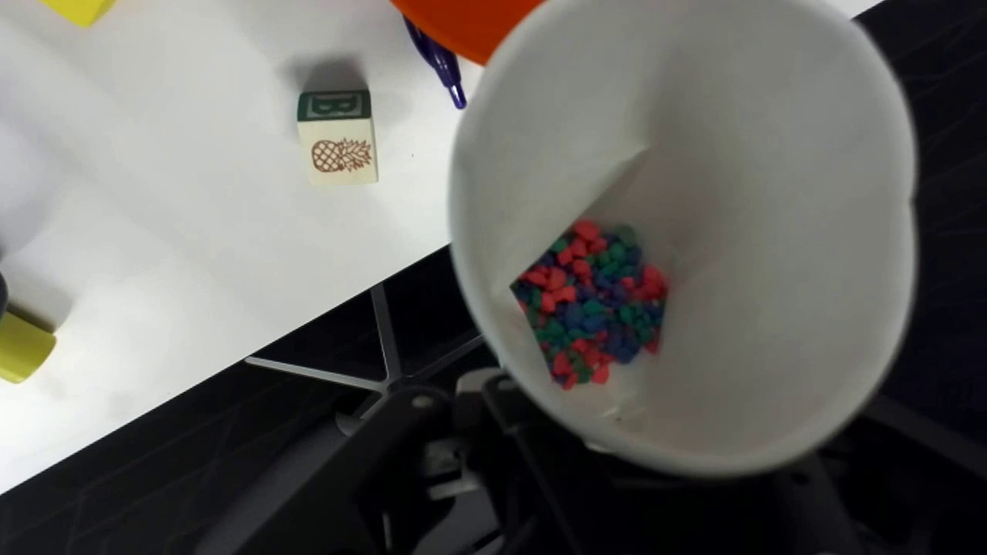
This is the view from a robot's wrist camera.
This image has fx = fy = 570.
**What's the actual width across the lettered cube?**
approximately 0.030 m

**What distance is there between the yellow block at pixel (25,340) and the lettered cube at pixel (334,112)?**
approximately 0.202 m

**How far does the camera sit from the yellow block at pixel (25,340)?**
approximately 0.284 m

